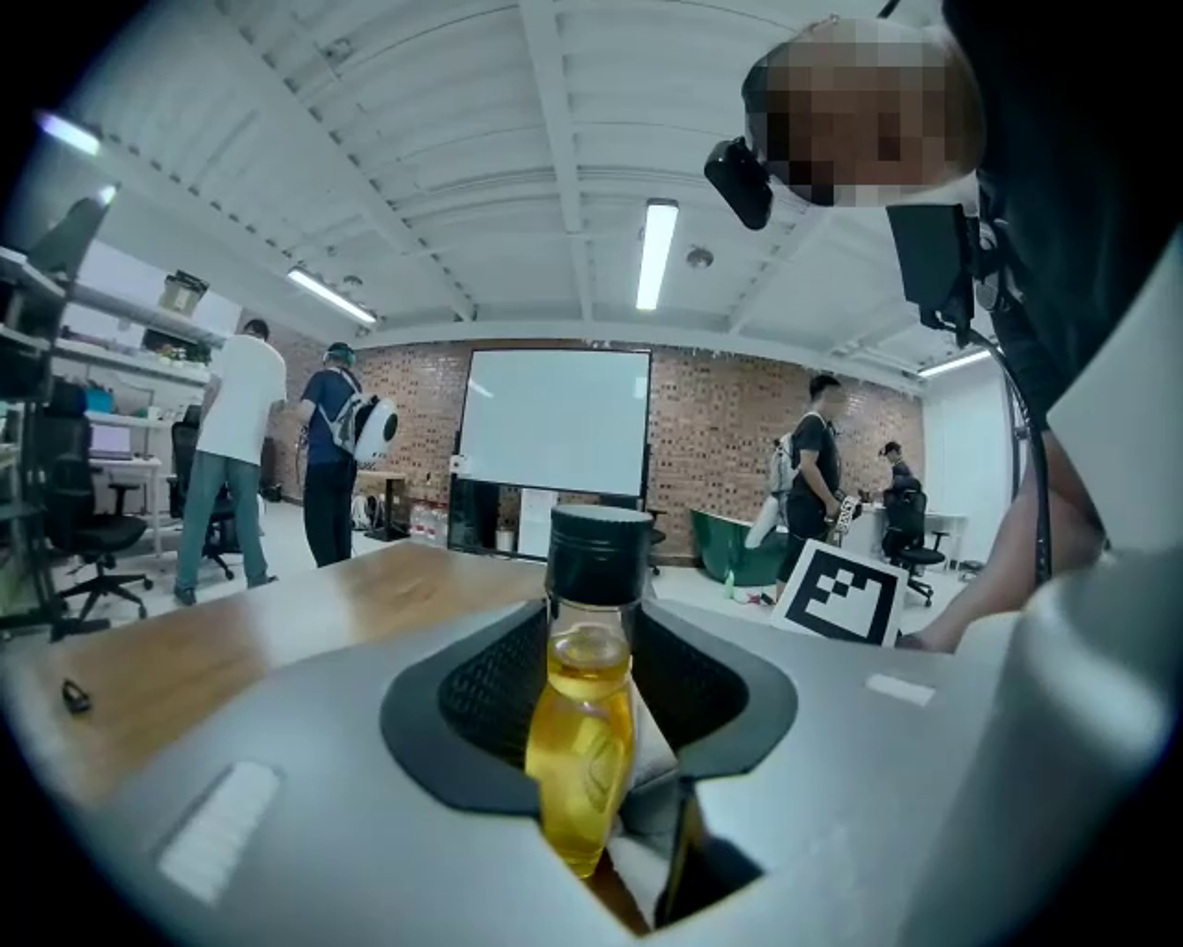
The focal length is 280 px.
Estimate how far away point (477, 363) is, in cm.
174.9
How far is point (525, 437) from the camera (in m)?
1.71
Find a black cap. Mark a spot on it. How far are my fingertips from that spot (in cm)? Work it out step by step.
Where the fingertips would meet: pixel (610, 596), depth ≈ 11.0 cm
Black cap: pixel (597, 563), depth ≈ 8.0 cm
Ahead = object depth - fingertip depth = 8.0 - 11.0 = -3.0 cm
Right of the fingertips ≈ -0.6 cm
Down from the fingertips ≈ -2.5 cm
Straight-line distance = √(ahead² + right² + down²) = √((-3.0)² + (-0.6)² + (-2.5)²) = 4.0 cm
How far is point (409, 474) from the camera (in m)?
2.94
